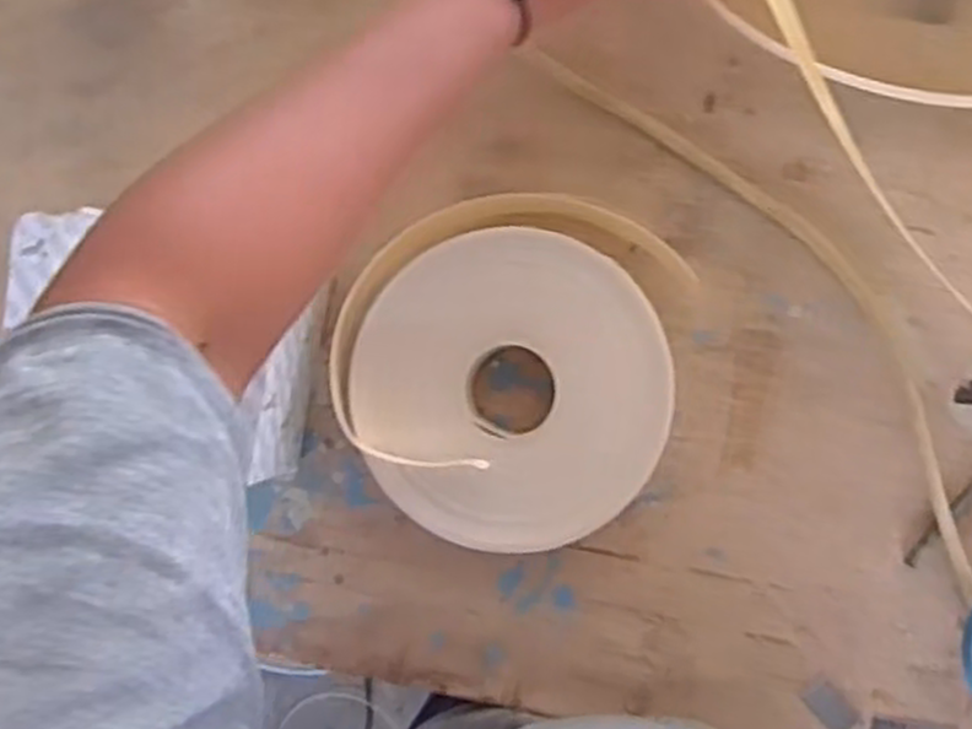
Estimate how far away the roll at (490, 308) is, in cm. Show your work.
Edges: (328, 374), (675, 374)
True span ~ 19.8 cm
Span in pixels = 675 - 328 = 347 px
Focal length ~ 980 px
Distance from the camera = focal length * true span / span in pixels = 980 * 19.8 / 347 = 55.9 cm
